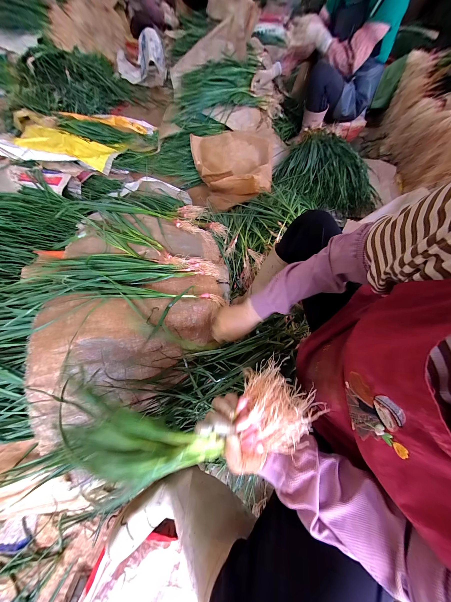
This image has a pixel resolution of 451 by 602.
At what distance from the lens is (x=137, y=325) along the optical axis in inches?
20.74

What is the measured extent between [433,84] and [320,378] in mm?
2761

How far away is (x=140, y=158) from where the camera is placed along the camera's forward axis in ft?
4.334

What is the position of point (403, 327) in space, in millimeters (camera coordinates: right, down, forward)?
(177, 26, 191)

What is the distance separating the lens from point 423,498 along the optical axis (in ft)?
0.538

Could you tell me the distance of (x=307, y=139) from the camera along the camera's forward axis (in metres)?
1.322

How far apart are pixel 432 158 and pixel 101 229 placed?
1.754 metres

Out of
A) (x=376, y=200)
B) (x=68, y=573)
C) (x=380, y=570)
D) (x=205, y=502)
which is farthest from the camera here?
(x=376, y=200)

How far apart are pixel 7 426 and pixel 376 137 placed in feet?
10.092

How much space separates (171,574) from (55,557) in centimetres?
31.1

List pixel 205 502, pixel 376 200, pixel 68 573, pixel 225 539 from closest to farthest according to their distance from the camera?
pixel 225 539, pixel 205 502, pixel 68 573, pixel 376 200

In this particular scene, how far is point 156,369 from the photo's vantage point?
0.541 m

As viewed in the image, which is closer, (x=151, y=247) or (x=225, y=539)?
(x=225, y=539)

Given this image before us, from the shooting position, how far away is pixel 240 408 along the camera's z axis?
27.8 centimetres

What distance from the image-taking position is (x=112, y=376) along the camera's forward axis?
515 millimetres

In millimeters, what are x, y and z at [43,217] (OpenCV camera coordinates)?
(-799, -364, 844)

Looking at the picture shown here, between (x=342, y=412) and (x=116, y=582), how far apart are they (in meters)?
0.654

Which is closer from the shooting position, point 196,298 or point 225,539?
point 225,539

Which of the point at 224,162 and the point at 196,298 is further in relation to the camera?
the point at 224,162

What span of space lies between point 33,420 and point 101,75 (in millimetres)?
2625

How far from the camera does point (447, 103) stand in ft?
4.187

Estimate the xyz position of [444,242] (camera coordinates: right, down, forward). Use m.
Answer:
(0.200, -0.054, 0.176)

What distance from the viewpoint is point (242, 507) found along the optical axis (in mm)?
383
